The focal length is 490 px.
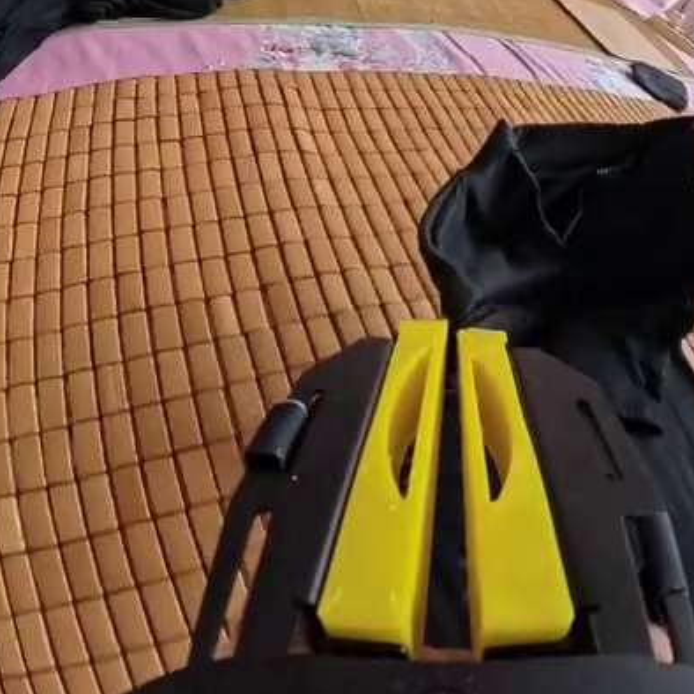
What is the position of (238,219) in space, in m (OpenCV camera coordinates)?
(-0.120, -0.135, 0.526)

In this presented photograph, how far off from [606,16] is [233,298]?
5.324ft

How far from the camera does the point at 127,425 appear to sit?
0.405 meters

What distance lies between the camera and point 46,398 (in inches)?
15.71

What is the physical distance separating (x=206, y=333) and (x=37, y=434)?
175 mm

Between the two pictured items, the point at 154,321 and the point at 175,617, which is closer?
the point at 175,617

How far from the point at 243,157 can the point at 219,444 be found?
34.0cm

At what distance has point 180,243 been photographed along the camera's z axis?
49.7cm

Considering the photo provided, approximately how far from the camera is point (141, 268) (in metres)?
0.475

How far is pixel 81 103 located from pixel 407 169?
43.8 cm

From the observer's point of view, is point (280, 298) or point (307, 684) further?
point (280, 298)

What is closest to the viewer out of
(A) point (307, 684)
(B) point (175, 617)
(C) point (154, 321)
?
(A) point (307, 684)

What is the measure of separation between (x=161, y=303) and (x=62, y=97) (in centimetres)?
35.3

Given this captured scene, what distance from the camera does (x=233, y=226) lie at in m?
0.520

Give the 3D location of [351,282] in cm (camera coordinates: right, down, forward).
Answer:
(0.4, -6.6, 51.4)

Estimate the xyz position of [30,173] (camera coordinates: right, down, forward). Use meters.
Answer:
(-0.368, -0.184, 0.494)

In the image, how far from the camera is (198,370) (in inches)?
17.28

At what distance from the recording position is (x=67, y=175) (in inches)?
19.83

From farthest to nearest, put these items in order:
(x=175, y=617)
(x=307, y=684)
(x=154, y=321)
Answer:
(x=154, y=321) > (x=175, y=617) > (x=307, y=684)

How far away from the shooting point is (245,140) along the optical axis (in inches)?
22.94

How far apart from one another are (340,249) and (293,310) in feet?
0.316

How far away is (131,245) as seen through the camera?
1.582ft
